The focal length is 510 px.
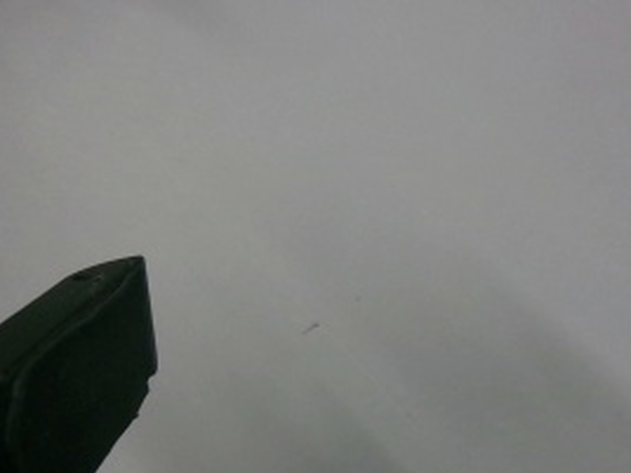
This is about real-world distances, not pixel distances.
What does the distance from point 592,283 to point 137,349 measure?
0.520 feet

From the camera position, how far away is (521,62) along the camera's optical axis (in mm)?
247

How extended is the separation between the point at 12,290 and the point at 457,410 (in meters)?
0.153

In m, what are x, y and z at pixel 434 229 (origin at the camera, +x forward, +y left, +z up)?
(0.192, -0.045, 0.003)

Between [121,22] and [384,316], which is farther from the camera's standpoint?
[121,22]

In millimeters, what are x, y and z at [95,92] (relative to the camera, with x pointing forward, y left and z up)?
(238, 98, 64)

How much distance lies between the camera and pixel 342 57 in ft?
0.821

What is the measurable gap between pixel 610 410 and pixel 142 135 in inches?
8.02

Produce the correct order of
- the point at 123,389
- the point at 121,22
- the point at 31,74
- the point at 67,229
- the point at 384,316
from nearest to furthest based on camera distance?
the point at 123,389, the point at 384,316, the point at 67,229, the point at 31,74, the point at 121,22

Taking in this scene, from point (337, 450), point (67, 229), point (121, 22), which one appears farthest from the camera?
point (121, 22)

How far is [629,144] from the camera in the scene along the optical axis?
21.5cm

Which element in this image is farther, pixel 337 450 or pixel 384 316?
pixel 384 316

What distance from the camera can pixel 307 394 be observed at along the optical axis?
0.158 metres

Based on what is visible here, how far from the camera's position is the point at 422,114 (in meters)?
0.227

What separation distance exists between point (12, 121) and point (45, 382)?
0.668 feet

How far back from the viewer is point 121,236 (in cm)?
19.3

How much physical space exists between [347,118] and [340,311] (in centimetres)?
9.3

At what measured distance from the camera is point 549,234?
190mm

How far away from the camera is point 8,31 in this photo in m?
0.264

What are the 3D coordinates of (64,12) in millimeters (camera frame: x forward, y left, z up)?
(273, 127, 114)

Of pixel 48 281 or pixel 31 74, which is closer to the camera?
pixel 48 281

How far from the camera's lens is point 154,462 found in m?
0.149
